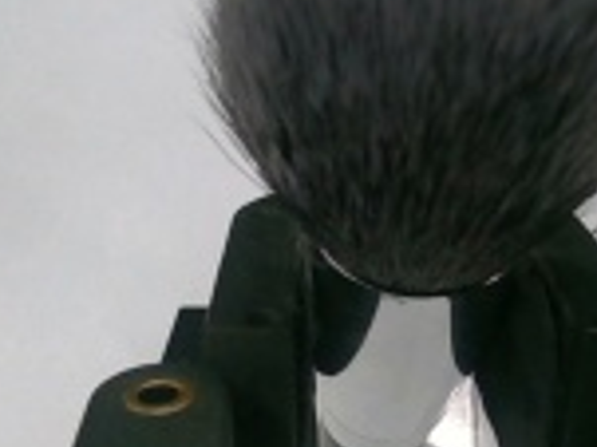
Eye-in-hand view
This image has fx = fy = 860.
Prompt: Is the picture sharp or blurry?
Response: The picture is rather soft and blurry, with little fine detail.

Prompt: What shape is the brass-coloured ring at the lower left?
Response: It looks like an oval ring with a dark hole in the middle.

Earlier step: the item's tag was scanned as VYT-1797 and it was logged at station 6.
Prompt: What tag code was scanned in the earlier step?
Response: VYT-1797

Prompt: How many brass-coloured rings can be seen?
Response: There is one brass-coloured ring in view.

Prompt: If you measured straight from the brush seen at (464, 25) to the spot at (65, 405) with a ruler, what would you get in centimetres? Use a full sentence.
Response: Measured in 3D, the distance from the brush seen at (464, 25) to the spot at (65, 405) is 30.8 centimetres.

Prompt: does the camera sit more than 20 centimetres from the spot at (508, 278)
Response: No

